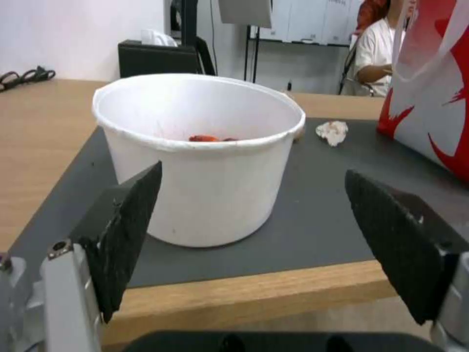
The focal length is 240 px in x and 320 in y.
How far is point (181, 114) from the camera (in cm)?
36.5
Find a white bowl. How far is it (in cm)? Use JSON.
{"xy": [219, 191], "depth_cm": 20.4}
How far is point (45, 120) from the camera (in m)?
0.444
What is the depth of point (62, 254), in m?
0.073
